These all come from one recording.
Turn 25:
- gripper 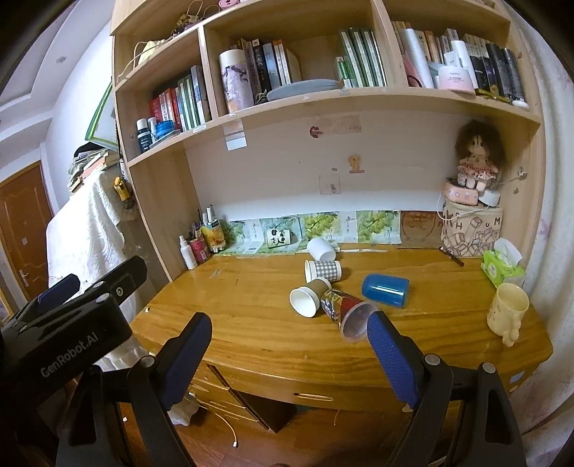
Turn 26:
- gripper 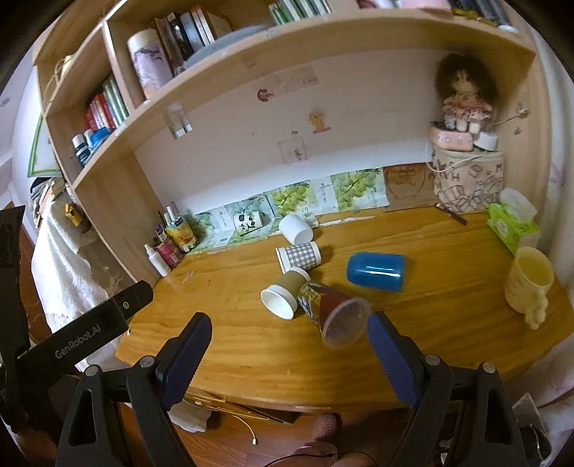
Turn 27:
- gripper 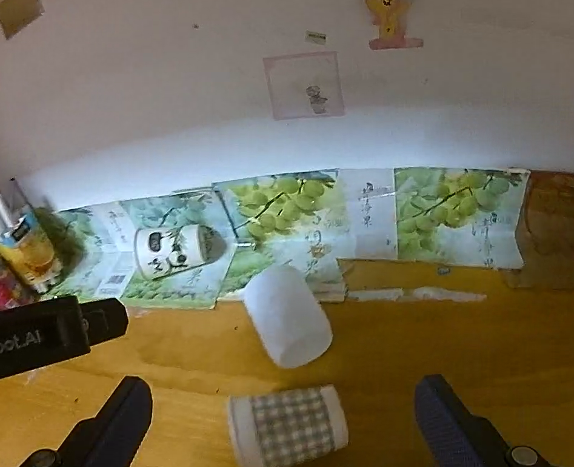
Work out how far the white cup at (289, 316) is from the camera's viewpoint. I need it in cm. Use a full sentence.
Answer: The estimated depth of the white cup at (289, 316) from the camera is 33.2 cm.
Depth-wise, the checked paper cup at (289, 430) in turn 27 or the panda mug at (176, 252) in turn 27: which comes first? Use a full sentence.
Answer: Between the checked paper cup at (289, 430) in turn 27 and the panda mug at (176, 252) in turn 27, the one more in the foreground is the checked paper cup.
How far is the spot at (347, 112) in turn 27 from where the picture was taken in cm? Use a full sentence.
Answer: The scene depth at the spot at (347, 112) in turn 27 is 35.6 cm.
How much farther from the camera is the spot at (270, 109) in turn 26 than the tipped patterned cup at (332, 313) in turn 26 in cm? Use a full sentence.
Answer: Along the viewing axis, the spot at (270, 109) in turn 26 lies beyond the tipped patterned cup at (332, 313) in turn 26 by 20.5 cm.
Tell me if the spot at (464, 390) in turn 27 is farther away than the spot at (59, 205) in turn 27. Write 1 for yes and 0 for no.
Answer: 0
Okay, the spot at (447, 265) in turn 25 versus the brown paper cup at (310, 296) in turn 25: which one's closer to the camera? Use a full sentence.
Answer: For the spot at (447, 265) in turn 25 versus the brown paper cup at (310, 296) in turn 25, closer to the camera is the brown paper cup at (310, 296) in turn 25.
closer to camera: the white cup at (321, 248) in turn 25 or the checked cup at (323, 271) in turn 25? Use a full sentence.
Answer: Weighing the white cup at (321, 248) in turn 25 against the checked cup at (323, 271) in turn 25 for camera distance, the nearer is the checked cup.
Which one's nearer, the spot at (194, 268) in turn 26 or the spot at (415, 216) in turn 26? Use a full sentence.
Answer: Between the spot at (194, 268) in turn 26 and the spot at (415, 216) in turn 26, the lens is nearest to the spot at (415, 216) in turn 26.
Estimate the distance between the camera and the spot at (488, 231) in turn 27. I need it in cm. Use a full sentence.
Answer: Looking through the camera, the spot at (488, 231) in turn 27 is about 41.0 cm away.
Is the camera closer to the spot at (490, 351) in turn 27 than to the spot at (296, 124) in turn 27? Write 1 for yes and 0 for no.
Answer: 1
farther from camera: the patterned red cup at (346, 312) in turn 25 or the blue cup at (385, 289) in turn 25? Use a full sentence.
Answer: Of the patterned red cup at (346, 312) in turn 25 and the blue cup at (385, 289) in turn 25, the one with the larger depth is the blue cup.
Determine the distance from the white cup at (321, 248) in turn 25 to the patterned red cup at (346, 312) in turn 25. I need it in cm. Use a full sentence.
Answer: Measured point to point, the white cup at (321, 248) in turn 25 and the patterned red cup at (346, 312) in turn 25 are 29.6 cm apart.
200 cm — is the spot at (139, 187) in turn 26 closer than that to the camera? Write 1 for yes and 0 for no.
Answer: 1
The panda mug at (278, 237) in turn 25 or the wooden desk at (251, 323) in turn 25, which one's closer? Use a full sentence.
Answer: Weighing the wooden desk at (251, 323) in turn 25 against the panda mug at (278, 237) in turn 25 for camera distance, the nearer is the wooden desk.
